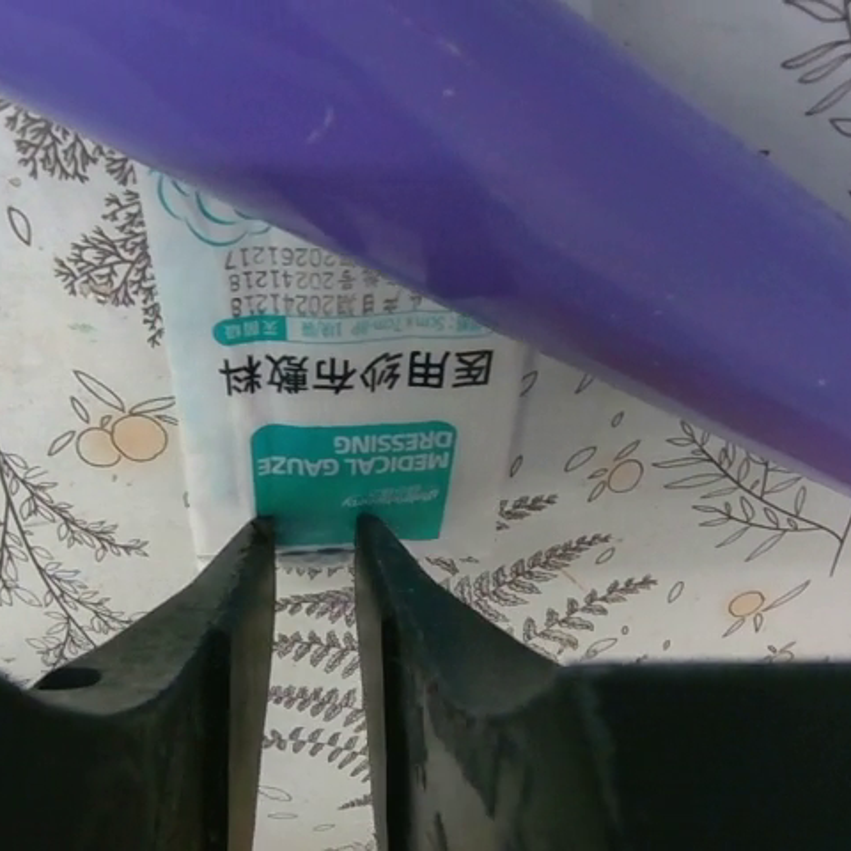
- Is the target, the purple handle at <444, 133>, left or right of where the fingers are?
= right
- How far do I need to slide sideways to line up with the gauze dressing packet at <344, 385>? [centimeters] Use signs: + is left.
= -0.5
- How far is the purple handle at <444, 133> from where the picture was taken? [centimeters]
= 7.3
